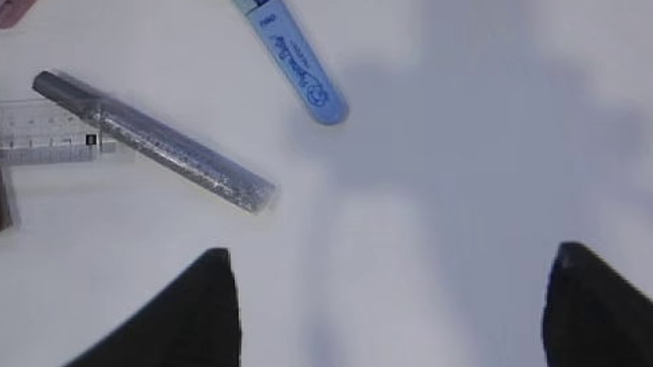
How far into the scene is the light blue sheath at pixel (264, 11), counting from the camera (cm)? Depth: 32.2cm.
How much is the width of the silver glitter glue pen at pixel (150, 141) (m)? Probably around 0.018m.
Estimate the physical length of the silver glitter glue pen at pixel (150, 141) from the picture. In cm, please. 13.1cm end to end.
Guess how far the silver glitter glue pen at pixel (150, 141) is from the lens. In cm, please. Roughly 31.6cm from the viewpoint.
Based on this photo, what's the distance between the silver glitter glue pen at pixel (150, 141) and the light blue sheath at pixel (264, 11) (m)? Estimated: 0.083m.
